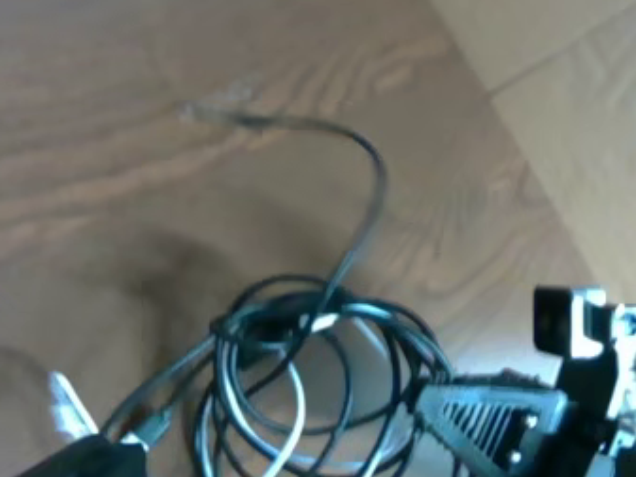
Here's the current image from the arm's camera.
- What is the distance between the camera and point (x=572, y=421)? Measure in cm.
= 31.4
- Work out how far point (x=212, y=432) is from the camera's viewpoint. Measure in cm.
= 37.3
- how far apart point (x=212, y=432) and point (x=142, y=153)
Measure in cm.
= 18.9
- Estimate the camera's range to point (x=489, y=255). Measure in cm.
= 70.3
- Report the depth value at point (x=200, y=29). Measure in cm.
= 51.7
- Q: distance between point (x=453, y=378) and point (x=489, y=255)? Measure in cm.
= 40.2
